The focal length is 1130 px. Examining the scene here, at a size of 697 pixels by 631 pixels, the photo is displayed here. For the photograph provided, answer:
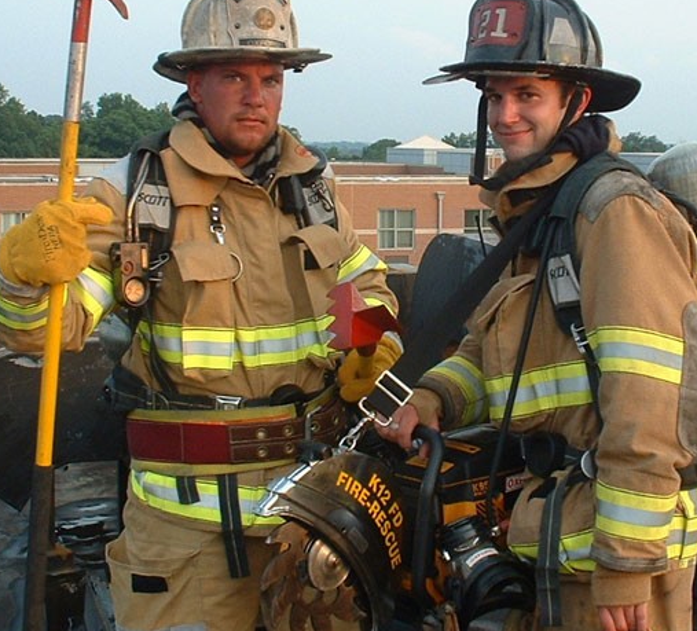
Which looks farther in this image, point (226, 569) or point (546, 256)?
point (226, 569)

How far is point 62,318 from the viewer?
2861 millimetres

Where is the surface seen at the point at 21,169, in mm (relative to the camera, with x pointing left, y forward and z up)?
(13177, 45739, 5876)

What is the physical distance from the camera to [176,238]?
10.0 ft

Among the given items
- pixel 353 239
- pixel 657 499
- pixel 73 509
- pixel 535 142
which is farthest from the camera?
pixel 73 509

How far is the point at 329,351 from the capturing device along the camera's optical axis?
10.5 ft

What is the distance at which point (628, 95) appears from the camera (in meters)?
2.85

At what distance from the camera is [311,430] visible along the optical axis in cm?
317

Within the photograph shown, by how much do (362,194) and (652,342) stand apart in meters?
39.6

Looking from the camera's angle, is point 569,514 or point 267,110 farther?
point 267,110

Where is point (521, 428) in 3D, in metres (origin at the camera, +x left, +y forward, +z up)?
(-0.41, 2.64, -0.26)

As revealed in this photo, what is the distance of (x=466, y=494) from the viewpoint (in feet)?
9.11

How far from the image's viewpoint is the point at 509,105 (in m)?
2.73

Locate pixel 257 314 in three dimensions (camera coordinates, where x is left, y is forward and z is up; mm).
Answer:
(251, 3138, 4)

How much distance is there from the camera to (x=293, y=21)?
3259mm

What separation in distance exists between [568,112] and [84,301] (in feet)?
4.39

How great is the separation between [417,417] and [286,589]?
539 millimetres

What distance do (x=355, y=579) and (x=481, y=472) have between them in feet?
1.47

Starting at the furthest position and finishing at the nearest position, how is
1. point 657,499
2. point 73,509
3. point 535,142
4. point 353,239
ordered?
point 73,509, point 353,239, point 535,142, point 657,499

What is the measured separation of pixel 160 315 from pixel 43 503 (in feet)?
1.91

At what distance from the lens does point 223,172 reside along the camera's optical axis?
10.0ft

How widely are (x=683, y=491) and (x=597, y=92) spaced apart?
1.04 metres
